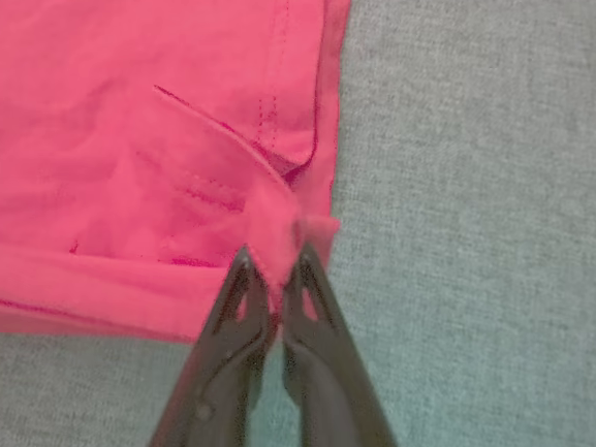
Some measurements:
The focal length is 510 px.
From the viewpoint of this photo, the spot at pixel column 316, row 200 is 15 cm away.
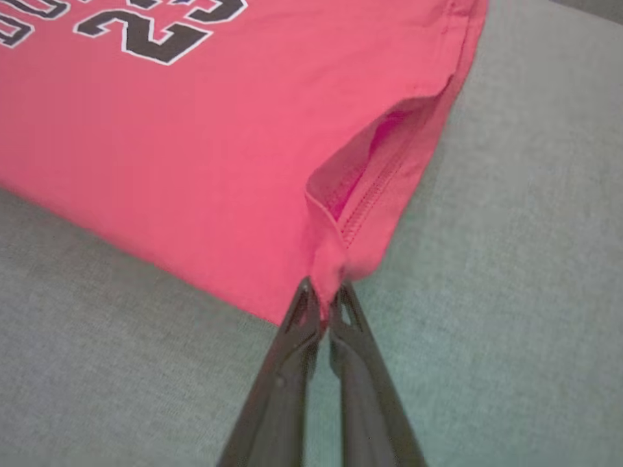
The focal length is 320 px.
From the viewpoint of this photo, the spot at pixel column 292, row 154 is 16 cm away.
